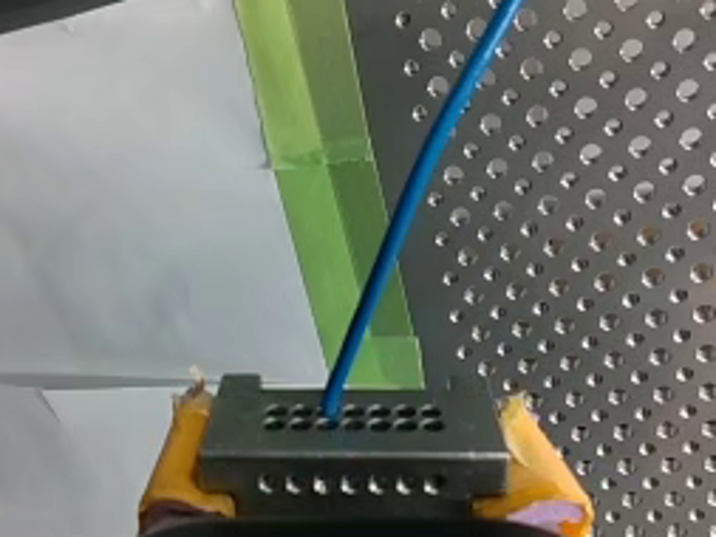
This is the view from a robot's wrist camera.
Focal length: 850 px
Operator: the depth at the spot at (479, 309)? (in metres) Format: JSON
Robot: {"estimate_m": 0.412}
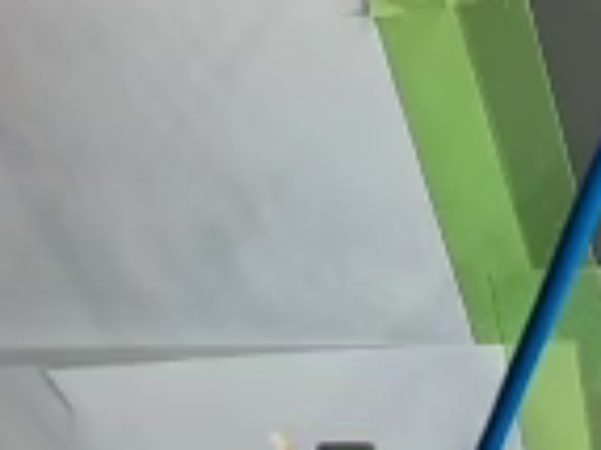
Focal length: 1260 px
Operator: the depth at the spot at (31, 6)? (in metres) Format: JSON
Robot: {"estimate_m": 0.458}
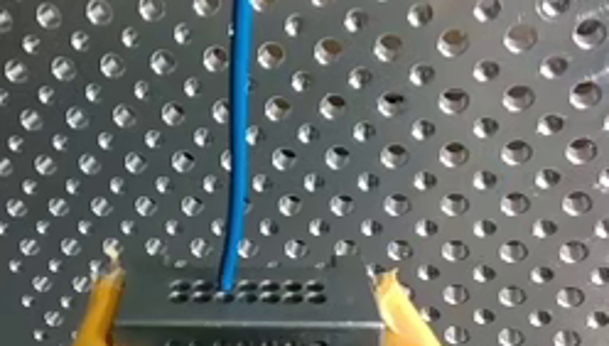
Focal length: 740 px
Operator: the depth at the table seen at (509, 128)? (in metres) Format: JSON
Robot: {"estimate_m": 0.257}
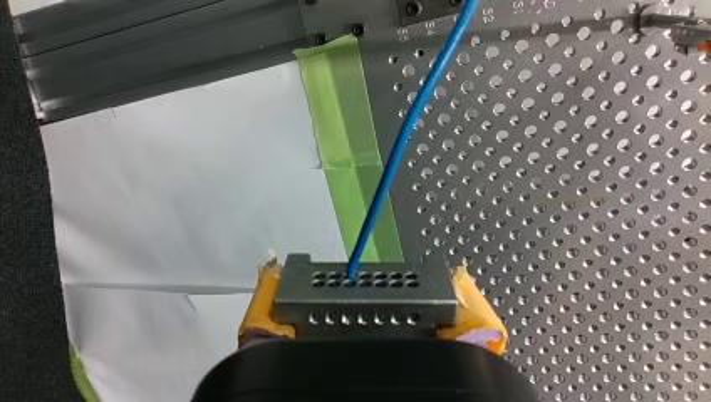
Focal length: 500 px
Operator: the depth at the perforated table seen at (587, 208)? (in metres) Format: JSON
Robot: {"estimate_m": 0.379}
